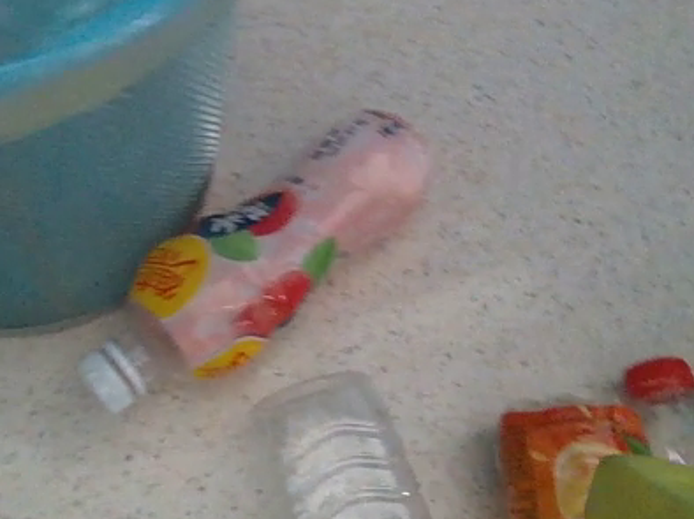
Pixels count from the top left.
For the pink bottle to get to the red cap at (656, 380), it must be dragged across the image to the right.
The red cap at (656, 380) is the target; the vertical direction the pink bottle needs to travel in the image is down.
